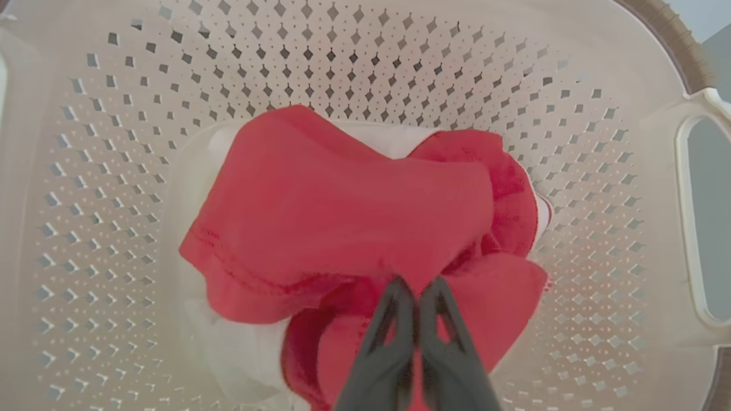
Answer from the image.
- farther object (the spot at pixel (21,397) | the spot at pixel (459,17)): spot at pixel (459,17)
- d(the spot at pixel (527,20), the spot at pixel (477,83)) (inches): 1.8
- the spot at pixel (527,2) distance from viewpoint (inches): 8.4
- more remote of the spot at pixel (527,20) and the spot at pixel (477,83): spot at pixel (477,83)
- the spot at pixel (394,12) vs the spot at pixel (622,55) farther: spot at pixel (394,12)
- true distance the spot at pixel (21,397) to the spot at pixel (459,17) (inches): 10.1
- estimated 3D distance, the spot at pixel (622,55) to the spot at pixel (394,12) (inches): 4.6
